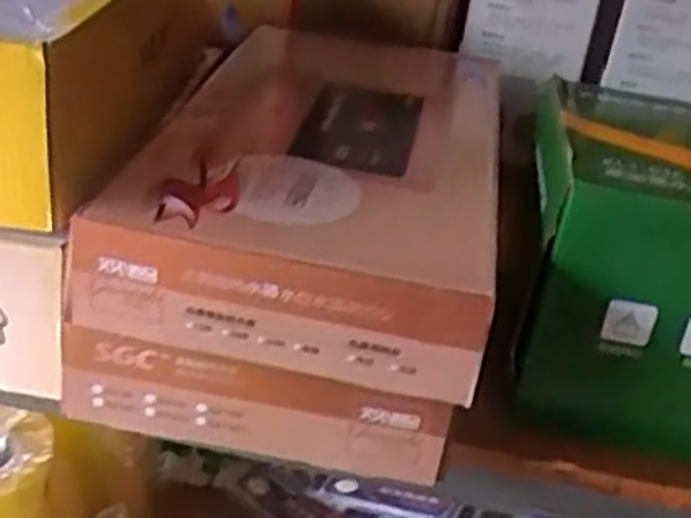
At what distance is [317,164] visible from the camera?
0.470 m

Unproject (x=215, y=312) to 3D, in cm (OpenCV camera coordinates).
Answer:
(-5.6, 2.3, 39.8)

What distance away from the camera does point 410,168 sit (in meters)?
0.484

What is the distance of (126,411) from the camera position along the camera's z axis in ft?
1.439

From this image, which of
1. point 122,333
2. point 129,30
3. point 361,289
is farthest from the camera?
point 129,30

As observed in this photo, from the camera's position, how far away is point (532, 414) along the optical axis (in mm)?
486

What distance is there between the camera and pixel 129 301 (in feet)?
1.333

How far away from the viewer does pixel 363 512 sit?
1.007 meters

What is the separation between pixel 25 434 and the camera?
80.8cm

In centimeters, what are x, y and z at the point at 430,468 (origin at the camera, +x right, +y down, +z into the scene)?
(3.9, 9.7, 43.8)

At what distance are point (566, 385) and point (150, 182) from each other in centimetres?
22.8

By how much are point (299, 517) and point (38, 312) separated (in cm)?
66.7

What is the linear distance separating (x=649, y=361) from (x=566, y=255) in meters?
0.071

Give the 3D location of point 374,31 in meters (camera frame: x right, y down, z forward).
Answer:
(0.023, -0.180, 0.726)

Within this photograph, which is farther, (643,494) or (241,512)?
(241,512)

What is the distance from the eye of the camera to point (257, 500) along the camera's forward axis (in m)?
1.032

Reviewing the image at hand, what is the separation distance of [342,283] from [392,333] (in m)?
0.031

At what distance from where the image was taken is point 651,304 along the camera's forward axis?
442mm

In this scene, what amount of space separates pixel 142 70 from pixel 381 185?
146mm

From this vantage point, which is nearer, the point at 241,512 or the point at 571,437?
the point at 571,437

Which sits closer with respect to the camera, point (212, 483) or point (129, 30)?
point (129, 30)

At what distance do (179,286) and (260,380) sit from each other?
5.9cm

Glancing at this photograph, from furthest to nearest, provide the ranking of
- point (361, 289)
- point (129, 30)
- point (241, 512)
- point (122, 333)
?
point (241, 512), point (129, 30), point (122, 333), point (361, 289)
